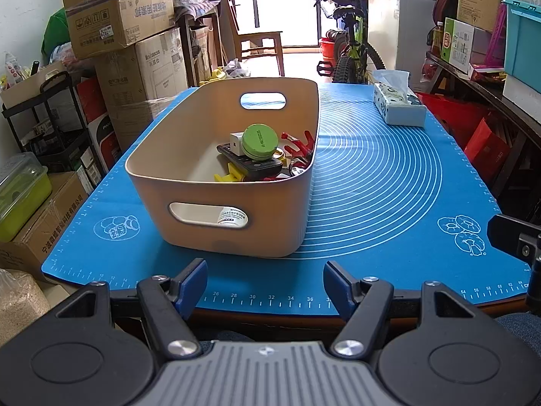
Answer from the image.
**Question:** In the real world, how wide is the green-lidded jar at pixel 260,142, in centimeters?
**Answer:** 4.8

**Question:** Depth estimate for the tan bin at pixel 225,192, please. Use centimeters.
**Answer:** 24.9

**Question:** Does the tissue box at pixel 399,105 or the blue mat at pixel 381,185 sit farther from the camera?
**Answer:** tissue box

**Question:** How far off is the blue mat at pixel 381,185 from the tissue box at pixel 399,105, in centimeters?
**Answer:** 23.1

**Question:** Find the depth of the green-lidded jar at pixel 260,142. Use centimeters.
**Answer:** 37.1

